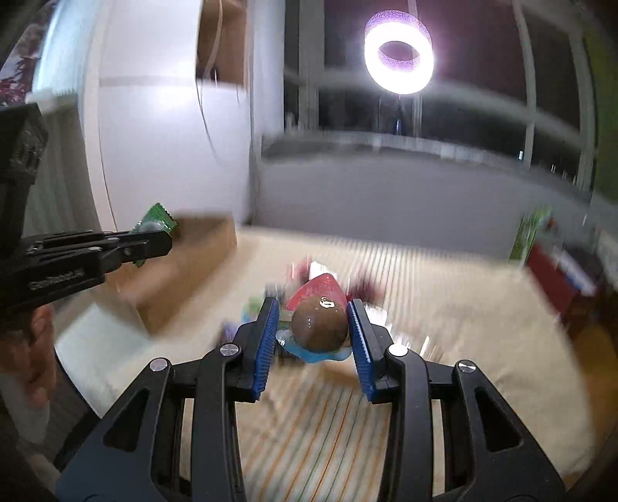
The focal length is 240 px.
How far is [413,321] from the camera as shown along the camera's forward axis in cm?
27.6

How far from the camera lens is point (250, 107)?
79.0cm

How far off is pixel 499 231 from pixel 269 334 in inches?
38.33

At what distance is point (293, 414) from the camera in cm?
17.1

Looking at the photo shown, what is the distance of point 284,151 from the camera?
32.74 inches

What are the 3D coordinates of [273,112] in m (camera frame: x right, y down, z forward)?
(-0.168, -0.599, 0.950)

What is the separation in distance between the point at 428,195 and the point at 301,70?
1.19 m

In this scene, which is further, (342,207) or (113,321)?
(342,207)

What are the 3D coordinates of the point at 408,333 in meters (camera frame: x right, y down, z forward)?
(0.119, 0.107, 0.258)

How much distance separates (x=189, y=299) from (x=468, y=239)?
90.8cm

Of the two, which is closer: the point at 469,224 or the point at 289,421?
the point at 289,421

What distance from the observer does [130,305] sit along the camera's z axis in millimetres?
203

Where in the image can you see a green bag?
(533,231)

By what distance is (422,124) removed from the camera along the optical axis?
125.0 centimetres

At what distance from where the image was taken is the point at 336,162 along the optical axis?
2.617 feet

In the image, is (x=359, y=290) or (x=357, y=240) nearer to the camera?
(x=359, y=290)

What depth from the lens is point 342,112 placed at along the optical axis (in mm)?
1381

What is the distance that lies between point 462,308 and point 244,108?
0.89 metres
